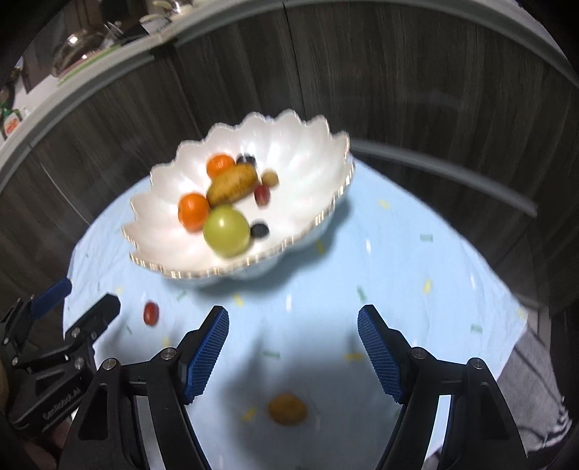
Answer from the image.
which one is shorter in length in real life, the green apple or the small brown round fruit located at 287,409?
Answer: The small brown round fruit.
If the light blue cloth located at 416,260 were pushed to the small brown round fruit located at 287,409, would it move closer to the viewer or farther from the viewer?
Answer: Closer.
Imagine someone sliding the light blue cloth located at 416,260 over to the white scalloped bowl located at 308,163. Right or left, in the image?
Answer: Left.
To bring the small brown round fruit located at 287,409 over to the white scalloped bowl located at 308,163, does the robot need to move it down or up in the image?
Answer: Up.
With the green apple as the goal, is the required motion of the light blue cloth located at 416,260 to the left or to the right in the image?
Answer: Left.
